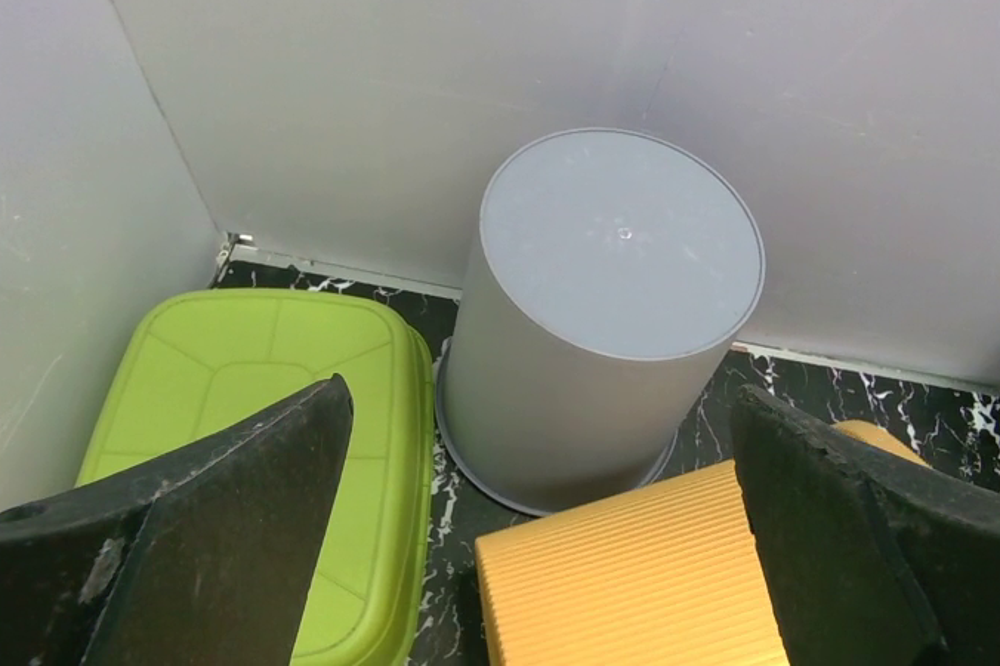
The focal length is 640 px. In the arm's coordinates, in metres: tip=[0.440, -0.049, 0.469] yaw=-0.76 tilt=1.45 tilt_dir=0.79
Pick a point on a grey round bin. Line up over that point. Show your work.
Grey round bin: at (611, 287)
Spot straight below the gripper: (452, 635)
Error right in the image ≈ 0.073 m
Error up in the image ≈ 0.167 m
Image right, in the arm's axes = (cos(yaw), sin(yaw)) = (cos(-0.76), sin(-0.76)) = (0.725, -0.689)
Image up, in the arm's axes = (-sin(yaw), cos(yaw)) = (0.689, 0.725)
Move = error right × image right + error up × image up = 0.073 × (0.725, -0.689) + 0.167 × (0.689, 0.725) = (0.168, 0.071) m
Goal = tip + move = (0.440, -0.049) + (0.168, 0.071) = (0.608, 0.022) m
Distance to move = √(0.168² + 0.071²) = 0.182 m
Lined up already (within 0.02 m)? 0.182 ≥ 0.02, so no
